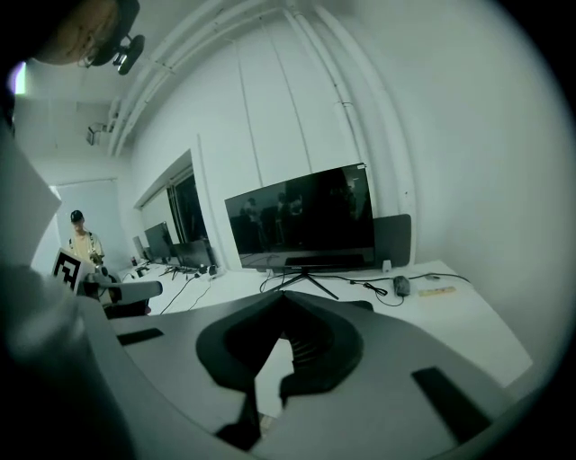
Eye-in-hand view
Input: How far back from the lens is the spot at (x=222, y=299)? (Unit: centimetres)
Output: 60.5
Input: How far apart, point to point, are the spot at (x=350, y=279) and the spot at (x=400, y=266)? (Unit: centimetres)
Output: 25.3
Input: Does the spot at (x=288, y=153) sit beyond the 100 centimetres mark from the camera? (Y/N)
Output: N.
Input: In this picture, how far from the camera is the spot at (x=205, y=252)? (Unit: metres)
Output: 0.968
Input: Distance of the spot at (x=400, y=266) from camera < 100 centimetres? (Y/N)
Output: Y.
